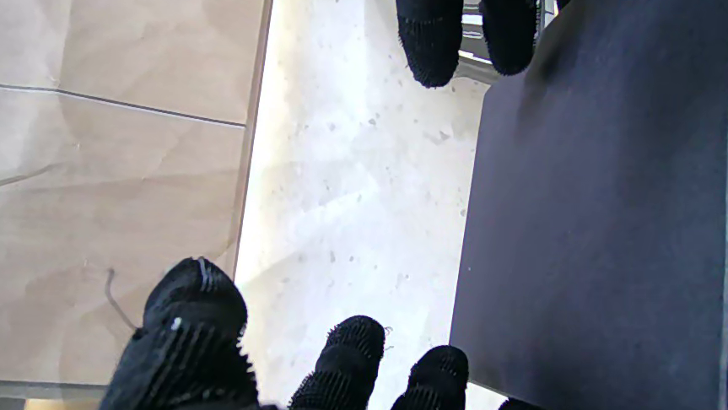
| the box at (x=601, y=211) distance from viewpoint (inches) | 4.5 |
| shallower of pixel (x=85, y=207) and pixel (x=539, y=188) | pixel (x=539, y=188) |
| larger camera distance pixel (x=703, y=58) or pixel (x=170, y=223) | pixel (x=170, y=223) |
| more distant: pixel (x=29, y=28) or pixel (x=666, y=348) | pixel (x=29, y=28) |
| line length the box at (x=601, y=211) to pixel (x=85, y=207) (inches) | 15.3 |
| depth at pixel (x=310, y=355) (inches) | 14.6 |
